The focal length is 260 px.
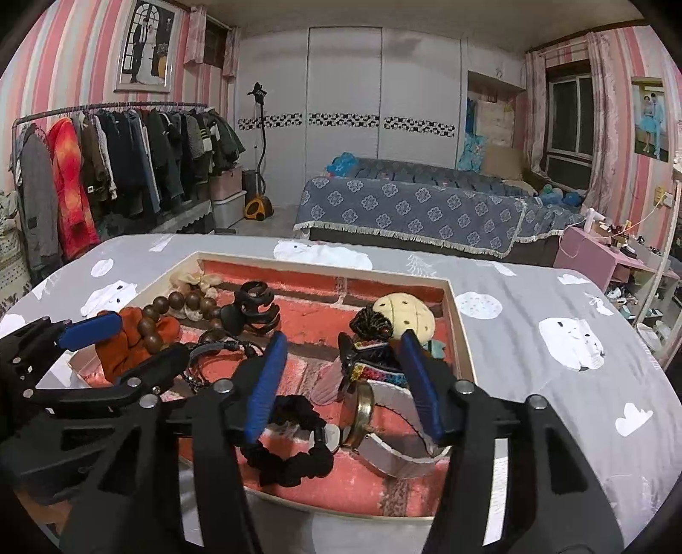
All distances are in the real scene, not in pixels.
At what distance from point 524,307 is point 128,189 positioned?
1.814 meters

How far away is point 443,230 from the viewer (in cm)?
134.1

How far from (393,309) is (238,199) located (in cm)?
300.6

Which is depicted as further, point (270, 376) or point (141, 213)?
point (141, 213)

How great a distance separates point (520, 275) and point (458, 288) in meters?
0.137

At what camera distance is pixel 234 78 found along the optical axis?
2587 mm

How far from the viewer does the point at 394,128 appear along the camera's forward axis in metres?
2.846

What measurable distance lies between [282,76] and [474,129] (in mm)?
2559

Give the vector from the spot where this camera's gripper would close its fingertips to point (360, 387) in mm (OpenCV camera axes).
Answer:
(10, 32, 16)

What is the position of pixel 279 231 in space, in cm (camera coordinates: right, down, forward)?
(-62.2, -41.0, 262.4)

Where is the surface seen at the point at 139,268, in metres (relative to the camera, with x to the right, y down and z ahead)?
(-0.330, -0.005, 0.339)

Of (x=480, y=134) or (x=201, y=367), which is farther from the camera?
(x=480, y=134)

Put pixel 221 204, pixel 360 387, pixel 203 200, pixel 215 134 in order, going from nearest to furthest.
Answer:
pixel 360 387
pixel 215 134
pixel 203 200
pixel 221 204

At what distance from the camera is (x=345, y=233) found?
1394 mm

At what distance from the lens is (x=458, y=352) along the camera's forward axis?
19.9 cm

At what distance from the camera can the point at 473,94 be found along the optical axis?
2.574 metres

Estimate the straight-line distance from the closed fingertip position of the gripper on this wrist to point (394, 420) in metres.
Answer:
0.083

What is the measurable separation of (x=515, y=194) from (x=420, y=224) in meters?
1.459

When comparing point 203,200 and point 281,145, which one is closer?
point 203,200

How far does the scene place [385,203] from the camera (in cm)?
132.5

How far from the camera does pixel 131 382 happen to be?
7.8 centimetres

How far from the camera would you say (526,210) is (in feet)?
4.048

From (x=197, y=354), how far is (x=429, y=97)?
3468 mm

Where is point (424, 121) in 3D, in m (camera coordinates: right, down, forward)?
(1.033, -1.845, 2.745)

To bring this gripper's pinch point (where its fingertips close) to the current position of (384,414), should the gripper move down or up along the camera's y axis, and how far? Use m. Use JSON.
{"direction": "down", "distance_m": 0.065}

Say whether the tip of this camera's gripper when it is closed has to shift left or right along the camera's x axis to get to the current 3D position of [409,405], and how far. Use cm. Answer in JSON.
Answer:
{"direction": "right", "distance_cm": 4.5}

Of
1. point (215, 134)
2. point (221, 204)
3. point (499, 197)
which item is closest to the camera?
point (499, 197)
